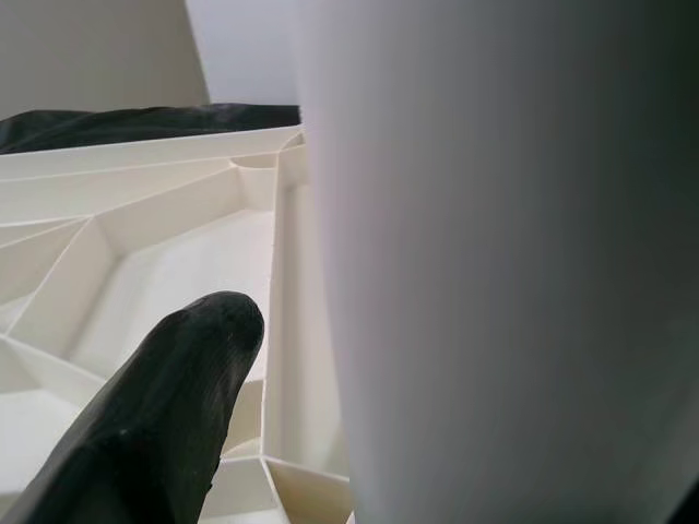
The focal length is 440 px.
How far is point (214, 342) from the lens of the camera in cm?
7.5

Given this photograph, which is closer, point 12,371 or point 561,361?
point 561,361

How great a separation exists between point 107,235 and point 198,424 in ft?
0.828

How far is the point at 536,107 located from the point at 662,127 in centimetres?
1.1

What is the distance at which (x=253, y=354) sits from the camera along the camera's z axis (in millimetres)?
89

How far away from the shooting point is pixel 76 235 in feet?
0.870

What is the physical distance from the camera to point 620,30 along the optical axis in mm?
37

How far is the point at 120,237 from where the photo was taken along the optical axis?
0.923 feet

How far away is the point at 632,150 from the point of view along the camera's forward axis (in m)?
0.041

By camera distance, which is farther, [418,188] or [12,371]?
[12,371]

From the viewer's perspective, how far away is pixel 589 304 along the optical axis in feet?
0.156

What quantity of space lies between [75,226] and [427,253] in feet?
0.925

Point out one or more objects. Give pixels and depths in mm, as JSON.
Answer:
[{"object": "held leg", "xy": [492, 263], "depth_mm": 48}]

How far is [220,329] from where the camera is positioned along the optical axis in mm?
78

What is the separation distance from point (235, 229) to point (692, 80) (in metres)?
0.280

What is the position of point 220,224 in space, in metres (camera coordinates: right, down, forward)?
(-0.089, -0.022, 0.302)

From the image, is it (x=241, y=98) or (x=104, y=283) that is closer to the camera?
(x=104, y=283)

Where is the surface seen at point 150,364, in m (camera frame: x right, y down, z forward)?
(-0.030, 0.016, 0.066)
